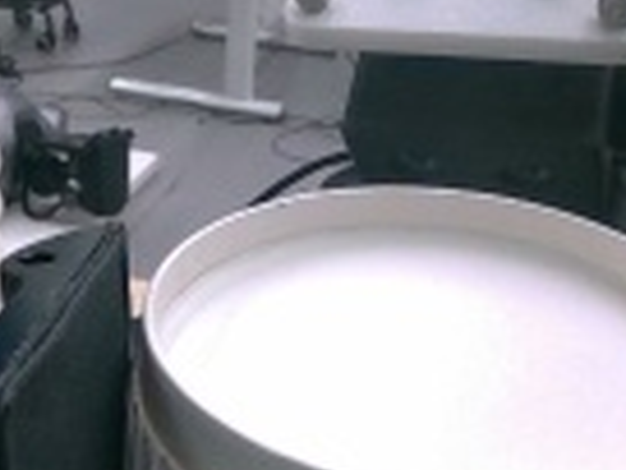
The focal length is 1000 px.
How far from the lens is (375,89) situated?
0.156 metres

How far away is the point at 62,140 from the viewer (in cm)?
203.1

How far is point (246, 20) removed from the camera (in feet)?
9.071

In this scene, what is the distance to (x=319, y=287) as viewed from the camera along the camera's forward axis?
0.104 meters

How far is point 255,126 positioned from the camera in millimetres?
2748

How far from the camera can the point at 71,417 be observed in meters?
0.083

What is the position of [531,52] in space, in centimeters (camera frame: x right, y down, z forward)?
(3.0, -2.5, 13.8)

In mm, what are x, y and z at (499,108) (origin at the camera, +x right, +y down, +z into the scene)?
(28, -19, 152)

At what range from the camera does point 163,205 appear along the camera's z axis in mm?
2247

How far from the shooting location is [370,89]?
0.156 meters

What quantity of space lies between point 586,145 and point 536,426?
0.255ft

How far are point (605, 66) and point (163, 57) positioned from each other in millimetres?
3104

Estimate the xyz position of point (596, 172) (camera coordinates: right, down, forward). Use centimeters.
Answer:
(4.5, -1.0, 15.9)

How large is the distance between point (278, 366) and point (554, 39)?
0.225ft

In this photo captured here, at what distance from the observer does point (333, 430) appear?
8.5 centimetres
